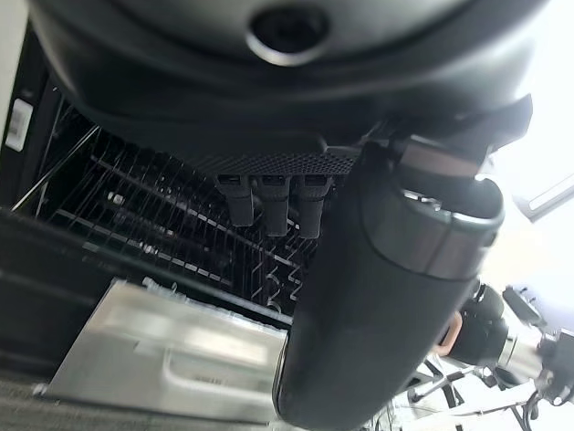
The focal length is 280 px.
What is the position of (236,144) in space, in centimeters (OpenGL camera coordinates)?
(-1.2, 1.7, -6.9)

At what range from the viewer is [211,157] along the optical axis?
0.248 feet

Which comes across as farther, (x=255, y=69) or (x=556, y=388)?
(x=556, y=388)

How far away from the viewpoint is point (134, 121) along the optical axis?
6.3cm

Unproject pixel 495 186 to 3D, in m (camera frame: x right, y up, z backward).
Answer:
(0.048, 0.007, -0.062)

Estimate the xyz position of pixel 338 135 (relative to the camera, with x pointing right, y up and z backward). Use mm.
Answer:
(12, 19, -66)

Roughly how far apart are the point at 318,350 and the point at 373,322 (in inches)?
0.92

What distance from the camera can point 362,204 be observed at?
0.065 m

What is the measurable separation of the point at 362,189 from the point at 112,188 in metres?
0.476

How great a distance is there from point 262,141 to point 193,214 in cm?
46.7

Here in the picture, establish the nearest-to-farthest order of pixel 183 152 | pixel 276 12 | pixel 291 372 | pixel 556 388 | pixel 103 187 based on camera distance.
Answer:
pixel 276 12, pixel 183 152, pixel 291 372, pixel 556 388, pixel 103 187

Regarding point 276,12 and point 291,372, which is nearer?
point 276,12

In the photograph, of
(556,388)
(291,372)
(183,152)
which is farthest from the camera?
(556,388)

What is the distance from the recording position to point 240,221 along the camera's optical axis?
0.161 metres

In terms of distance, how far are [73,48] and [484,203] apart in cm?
8.7

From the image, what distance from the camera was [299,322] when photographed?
9.4 cm

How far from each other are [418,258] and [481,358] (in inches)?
13.51

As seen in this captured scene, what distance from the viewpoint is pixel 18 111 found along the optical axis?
31.2cm

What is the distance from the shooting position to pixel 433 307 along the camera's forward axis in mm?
68

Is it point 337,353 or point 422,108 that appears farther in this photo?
point 337,353

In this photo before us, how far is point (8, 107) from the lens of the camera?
1.009 feet

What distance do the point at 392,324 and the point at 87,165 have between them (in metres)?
0.471

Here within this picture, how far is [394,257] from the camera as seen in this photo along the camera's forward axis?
6.4 cm
